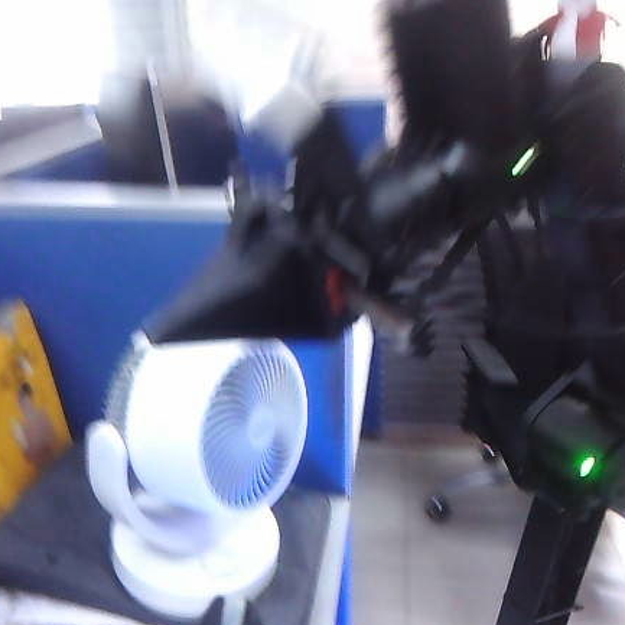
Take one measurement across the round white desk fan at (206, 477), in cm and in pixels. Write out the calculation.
True size: about 22.4 cm
Opposite edges: (88, 471), (288, 482)
Apparent size = sqrt((288 - 88)^2 + (482 - 471)^2) = 200 px
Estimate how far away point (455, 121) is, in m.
0.305
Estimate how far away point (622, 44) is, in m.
1.792
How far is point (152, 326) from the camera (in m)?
0.297
